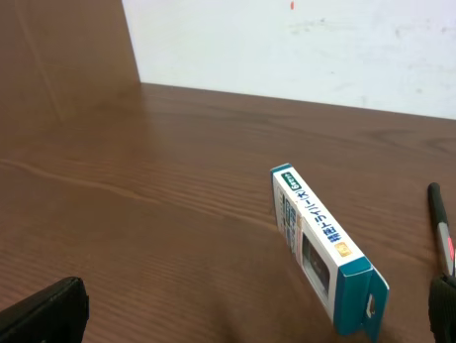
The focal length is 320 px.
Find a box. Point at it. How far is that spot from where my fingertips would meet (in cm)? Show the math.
Where the fingertips would meet: at (266, 292), depth ≈ 9.5 cm
Box: at (348, 283), depth ≈ 20.7 cm
Forward = object depth − fingertip depth = 20.7 − 9.5 = 11.2 cm
Right of the fingertips ≈ 5.2 cm
Down from the fingertips ≈ 3.3 cm
Distance = √(forward² + right² + down²) = √(11.2² + 5.2² + 3.3²) = 12.8 cm
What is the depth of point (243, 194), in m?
0.395
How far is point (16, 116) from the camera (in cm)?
48.6
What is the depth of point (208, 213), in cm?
36.7
